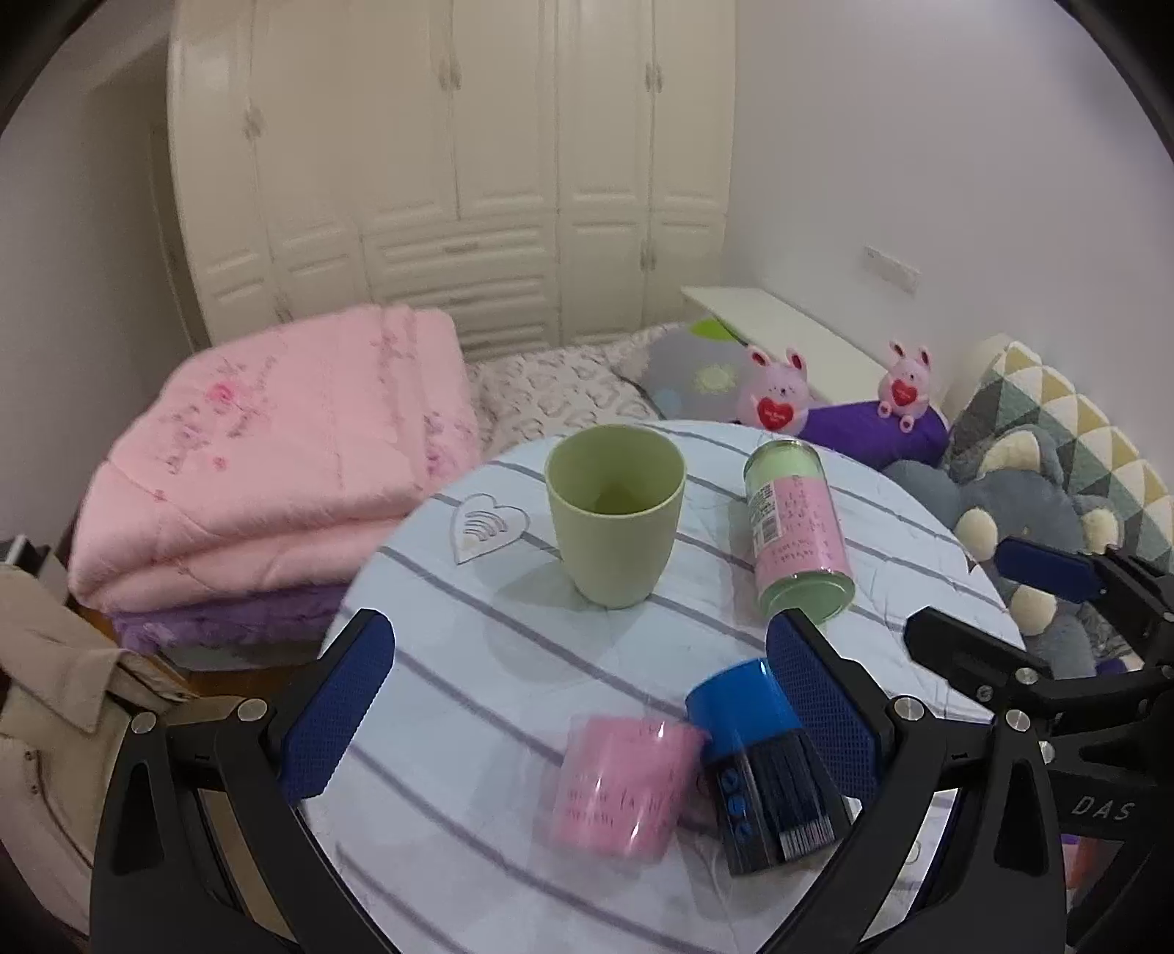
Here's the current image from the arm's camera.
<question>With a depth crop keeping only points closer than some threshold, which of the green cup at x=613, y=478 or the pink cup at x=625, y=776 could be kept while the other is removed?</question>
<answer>the pink cup</answer>
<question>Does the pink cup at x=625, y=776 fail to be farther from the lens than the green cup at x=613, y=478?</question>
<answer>yes</answer>
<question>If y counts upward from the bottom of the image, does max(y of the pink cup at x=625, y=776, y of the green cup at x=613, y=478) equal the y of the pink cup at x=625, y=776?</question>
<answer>no</answer>
